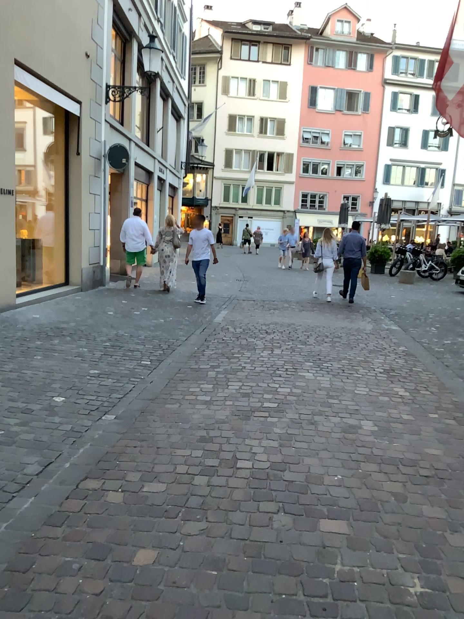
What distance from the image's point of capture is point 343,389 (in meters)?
4.45

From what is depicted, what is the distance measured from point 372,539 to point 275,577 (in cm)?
53

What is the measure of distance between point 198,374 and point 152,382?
1.49 feet

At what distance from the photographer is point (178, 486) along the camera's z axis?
8.76 ft

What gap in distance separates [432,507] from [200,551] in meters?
1.19

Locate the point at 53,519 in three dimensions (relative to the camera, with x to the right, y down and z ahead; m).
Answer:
(-0.81, 0.99, 2.34)

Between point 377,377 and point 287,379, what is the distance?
0.90 meters

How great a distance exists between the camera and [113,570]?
78.5 inches

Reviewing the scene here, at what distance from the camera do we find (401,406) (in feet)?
13.5

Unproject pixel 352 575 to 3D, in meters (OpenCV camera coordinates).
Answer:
(0.48, 1.06, 2.01)

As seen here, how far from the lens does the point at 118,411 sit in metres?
3.80

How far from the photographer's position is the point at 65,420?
11.6 ft

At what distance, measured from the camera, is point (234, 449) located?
314 cm

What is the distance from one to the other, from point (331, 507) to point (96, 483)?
47.5 inches

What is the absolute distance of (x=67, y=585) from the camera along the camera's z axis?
6.23 ft

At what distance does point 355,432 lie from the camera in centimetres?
349

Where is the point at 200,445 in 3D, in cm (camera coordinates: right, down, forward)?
(-19, 88, 321)
